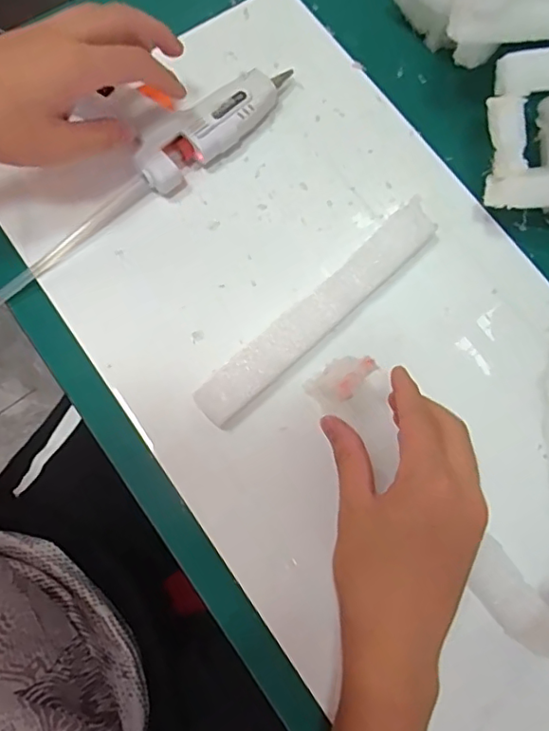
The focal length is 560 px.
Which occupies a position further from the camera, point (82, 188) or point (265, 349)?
point (82, 188)

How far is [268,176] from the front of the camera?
422mm

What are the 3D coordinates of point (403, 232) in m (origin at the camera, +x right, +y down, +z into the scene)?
(0.090, -0.092, 0.395)

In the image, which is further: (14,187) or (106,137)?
(14,187)

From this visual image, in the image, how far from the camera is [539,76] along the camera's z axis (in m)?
0.346

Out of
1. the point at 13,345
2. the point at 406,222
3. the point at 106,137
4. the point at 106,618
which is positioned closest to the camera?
the point at 106,137

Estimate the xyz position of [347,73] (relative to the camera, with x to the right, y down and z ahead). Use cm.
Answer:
(5.7, -22.7, 44.0)

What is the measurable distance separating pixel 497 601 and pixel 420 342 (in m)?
0.170

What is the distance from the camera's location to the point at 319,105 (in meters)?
0.437

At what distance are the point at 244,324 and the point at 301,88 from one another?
0.648 ft

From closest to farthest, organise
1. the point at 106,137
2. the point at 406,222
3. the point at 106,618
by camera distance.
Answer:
the point at 106,137
the point at 406,222
the point at 106,618

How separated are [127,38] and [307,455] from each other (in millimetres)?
280

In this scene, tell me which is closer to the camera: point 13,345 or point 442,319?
point 442,319

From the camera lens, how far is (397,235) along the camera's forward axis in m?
0.395

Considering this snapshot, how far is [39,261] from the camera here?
0.388 metres

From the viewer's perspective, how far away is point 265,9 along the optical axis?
0.455 meters

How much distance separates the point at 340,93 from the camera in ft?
1.439

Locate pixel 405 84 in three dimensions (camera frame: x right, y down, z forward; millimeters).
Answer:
(107, -229, 463)

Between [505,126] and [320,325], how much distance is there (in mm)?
172

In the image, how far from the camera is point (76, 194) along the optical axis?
40.5cm

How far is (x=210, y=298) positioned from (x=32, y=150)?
0.464 ft

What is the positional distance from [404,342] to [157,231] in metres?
0.192

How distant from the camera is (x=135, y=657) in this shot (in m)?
0.440
